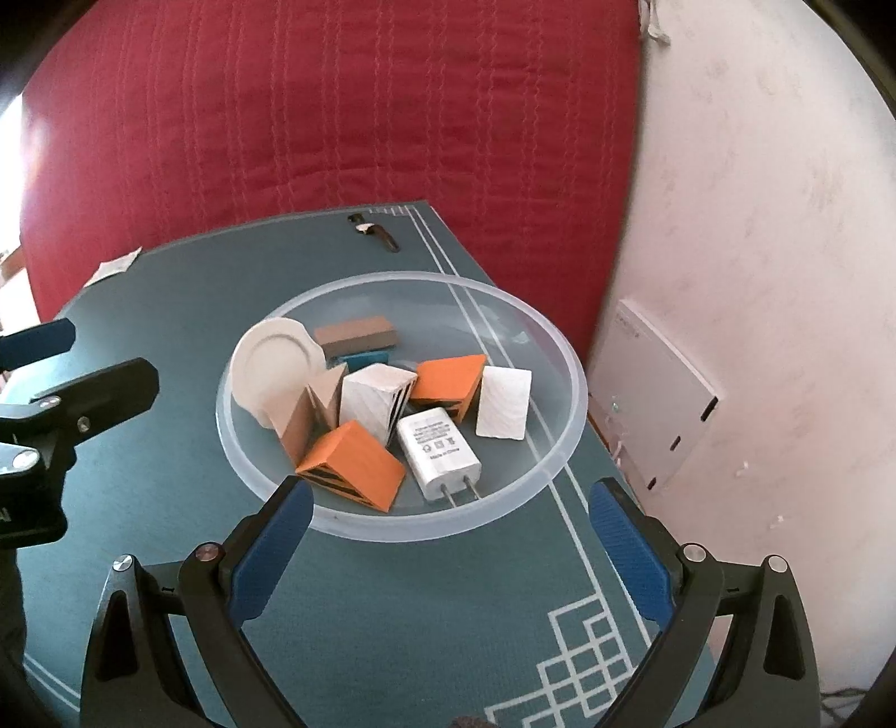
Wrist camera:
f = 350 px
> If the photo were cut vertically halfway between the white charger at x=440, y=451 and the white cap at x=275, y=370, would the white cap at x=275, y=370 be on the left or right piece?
Left
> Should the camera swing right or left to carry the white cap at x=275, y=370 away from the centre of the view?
Right
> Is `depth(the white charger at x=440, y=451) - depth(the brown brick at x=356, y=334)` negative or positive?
Negative
